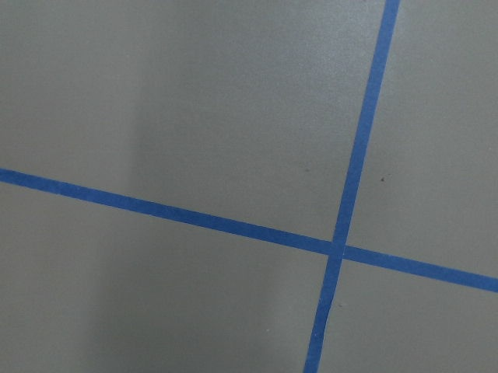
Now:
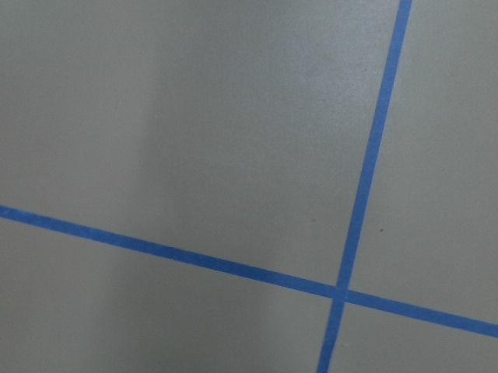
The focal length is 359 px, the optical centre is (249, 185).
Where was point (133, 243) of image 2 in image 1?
[108, 199]
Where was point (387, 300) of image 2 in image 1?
[389, 256]
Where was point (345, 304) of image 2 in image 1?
[343, 261]
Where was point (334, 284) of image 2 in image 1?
[330, 239]
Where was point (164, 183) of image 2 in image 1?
[141, 131]
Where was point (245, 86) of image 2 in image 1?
[229, 21]
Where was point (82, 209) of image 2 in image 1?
[52, 162]
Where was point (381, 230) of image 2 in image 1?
[382, 179]
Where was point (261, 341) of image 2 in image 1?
[251, 302]
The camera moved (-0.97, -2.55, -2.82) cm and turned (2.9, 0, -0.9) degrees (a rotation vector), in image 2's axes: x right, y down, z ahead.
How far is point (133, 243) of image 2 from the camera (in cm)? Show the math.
In image 1: (108, 199)
Lens distortion: small
Without the rotation = (108, 199) rotated by (-2.9, 0, 0.9) degrees = (107, 215)
Shift in y = 215 - 243 = -28 px
Pixels from centre = 215 - 185 = 30 px
Depth = (focal length * move down - pixels from centre * move ahead) / shift = (359 * (-2.55) - 30 * (-2.82)) / (-28) = (-915.45 - (-84.6)) / (-28) = -830.85 / (-28) = 29.7 cm
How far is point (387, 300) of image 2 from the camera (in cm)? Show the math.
In image 1: (389, 256)
Lens distortion: small
Without the rotation = (389, 256) rotated by (-2.9, 0, 0.9) degrees = (389, 277)
Shift in y = 277 - 300 = -23 px
Pixels from centre = 277 - 185 = 92 px
Depth = (focal length * move down - pixels from centre * move ahead) / shift = (359 * (-2.55) - 92 * (-2.82)) / (-23) = (-915.45 - (-259.44)) / (-23) = -656.01 / (-23) = 28.5 cm
